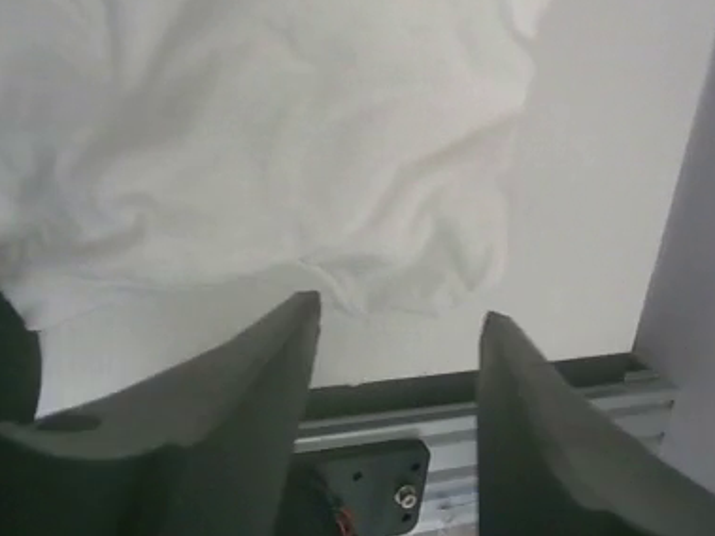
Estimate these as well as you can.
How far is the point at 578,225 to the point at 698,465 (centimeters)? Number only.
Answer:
22.2
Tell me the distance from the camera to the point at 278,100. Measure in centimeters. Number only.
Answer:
27.0
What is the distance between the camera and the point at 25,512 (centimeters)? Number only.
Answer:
4.8
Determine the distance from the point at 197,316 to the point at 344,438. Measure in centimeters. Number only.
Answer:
12.1
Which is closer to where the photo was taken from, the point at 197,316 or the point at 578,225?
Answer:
point at 197,316
